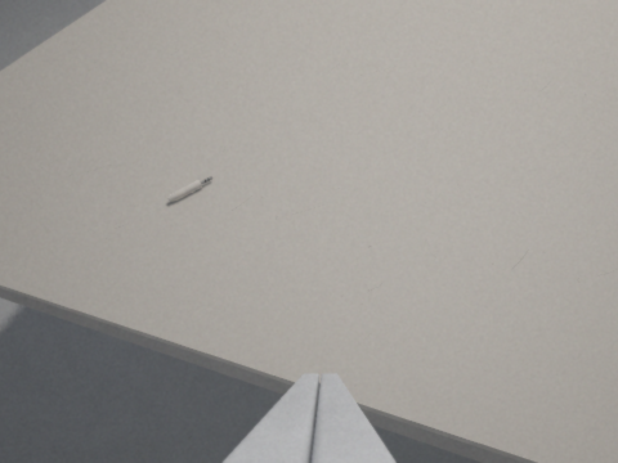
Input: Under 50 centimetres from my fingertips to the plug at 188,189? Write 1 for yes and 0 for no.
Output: 1
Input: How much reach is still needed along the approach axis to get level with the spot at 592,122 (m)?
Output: The spot at 592,122 is 0.336 metres ahead.
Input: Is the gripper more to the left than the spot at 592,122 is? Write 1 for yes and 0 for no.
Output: 1
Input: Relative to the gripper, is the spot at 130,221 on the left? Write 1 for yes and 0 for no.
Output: 1
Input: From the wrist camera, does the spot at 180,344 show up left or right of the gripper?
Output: Left, as far as I can tell.
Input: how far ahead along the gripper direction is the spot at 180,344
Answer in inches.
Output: 6.5 inches.
